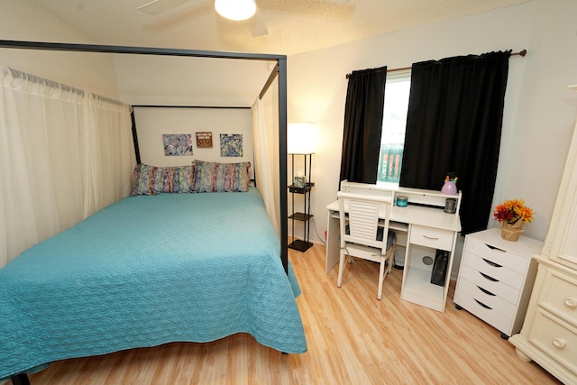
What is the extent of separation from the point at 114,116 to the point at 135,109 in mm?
506

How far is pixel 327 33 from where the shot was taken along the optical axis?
2.34m

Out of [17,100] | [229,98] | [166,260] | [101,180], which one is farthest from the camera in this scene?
[229,98]

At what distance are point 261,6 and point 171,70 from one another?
1.75 m

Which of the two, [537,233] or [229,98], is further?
[229,98]

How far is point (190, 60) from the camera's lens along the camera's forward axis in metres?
3.01

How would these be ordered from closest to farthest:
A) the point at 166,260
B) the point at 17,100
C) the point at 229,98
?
the point at 166,260 → the point at 17,100 → the point at 229,98

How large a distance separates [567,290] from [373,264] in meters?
1.50

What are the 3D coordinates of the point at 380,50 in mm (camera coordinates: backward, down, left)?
(-2373, -1463, -946)

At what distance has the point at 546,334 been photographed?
1.38 meters

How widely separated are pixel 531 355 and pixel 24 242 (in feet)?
11.1

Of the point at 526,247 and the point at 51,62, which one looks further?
the point at 51,62

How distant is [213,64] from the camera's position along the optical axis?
10.0 feet

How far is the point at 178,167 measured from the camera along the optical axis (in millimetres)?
2994

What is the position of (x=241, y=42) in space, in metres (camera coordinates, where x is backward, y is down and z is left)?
(-2.53, -1.65, 0.52)

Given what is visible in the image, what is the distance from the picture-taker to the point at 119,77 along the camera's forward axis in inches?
116

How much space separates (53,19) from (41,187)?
5.01 ft

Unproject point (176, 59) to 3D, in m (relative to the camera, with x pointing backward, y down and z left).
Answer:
(-2.98, -1.73, 1.46)

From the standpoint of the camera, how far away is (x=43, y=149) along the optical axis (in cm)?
171

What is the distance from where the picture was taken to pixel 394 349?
5.14 ft

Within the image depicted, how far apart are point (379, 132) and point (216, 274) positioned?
210 centimetres

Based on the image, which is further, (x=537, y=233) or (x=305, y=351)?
(x=537, y=233)

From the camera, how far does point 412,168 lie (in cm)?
232
